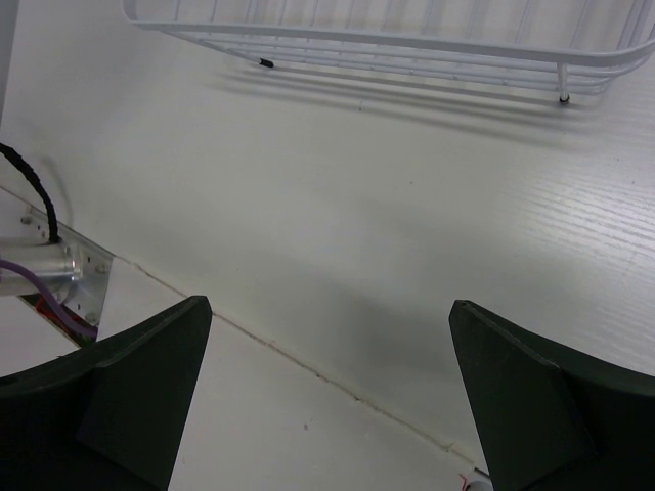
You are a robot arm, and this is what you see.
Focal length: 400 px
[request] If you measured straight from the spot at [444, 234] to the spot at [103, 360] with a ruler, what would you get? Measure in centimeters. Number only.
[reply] 22.5
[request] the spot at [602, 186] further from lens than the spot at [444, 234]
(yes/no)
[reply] no
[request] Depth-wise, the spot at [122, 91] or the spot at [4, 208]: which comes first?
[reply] spot at [122, 91]
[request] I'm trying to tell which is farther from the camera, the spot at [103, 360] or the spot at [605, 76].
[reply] spot at [605, 76]
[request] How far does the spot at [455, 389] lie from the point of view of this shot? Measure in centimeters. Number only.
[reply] 26.6
